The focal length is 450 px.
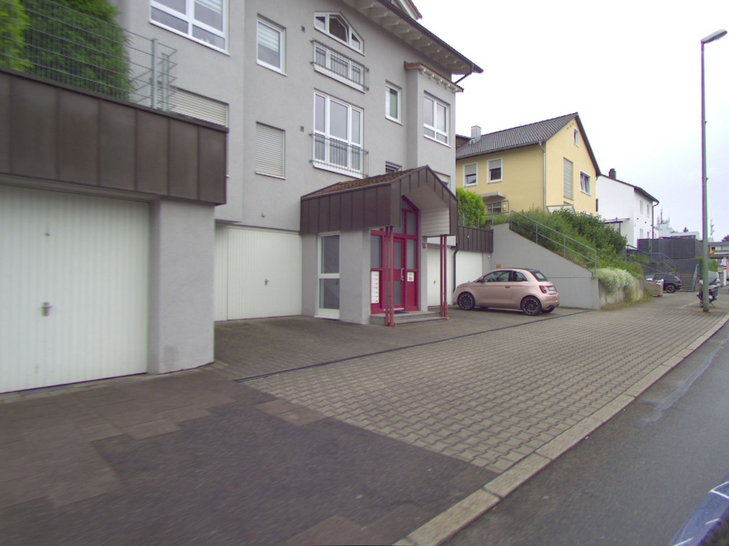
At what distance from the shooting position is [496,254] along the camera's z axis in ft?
69.6

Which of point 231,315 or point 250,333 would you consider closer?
point 250,333

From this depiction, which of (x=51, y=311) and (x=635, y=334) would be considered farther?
(x=635, y=334)

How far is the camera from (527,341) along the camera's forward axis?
9.13 meters

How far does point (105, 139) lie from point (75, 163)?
46 cm

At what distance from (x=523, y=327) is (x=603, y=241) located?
41.6 ft

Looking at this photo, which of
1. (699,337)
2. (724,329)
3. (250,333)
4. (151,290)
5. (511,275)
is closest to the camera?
(151,290)

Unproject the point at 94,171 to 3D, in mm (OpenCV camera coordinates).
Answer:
(-3243, -1176, 5395)

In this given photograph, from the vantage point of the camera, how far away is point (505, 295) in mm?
15374

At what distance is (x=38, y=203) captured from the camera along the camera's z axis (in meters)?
5.46

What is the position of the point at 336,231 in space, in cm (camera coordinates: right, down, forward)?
(-77, -108, 1220)

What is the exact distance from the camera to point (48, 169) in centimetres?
506

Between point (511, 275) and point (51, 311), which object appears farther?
point (511, 275)

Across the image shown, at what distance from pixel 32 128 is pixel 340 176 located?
9660mm

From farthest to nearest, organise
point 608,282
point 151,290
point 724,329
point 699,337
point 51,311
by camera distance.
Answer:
point 608,282 → point 724,329 → point 699,337 → point 151,290 → point 51,311

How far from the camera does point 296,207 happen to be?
41.9ft

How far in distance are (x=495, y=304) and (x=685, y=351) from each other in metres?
7.39

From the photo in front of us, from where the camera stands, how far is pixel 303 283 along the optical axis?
1293 cm

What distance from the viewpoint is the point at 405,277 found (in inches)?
508

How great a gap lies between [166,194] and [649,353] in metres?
8.26

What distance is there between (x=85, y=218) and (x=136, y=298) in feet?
3.96

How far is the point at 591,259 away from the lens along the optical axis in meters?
19.2

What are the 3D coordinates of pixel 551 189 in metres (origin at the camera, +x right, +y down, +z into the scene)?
(11.06, -4.79, 26.83)
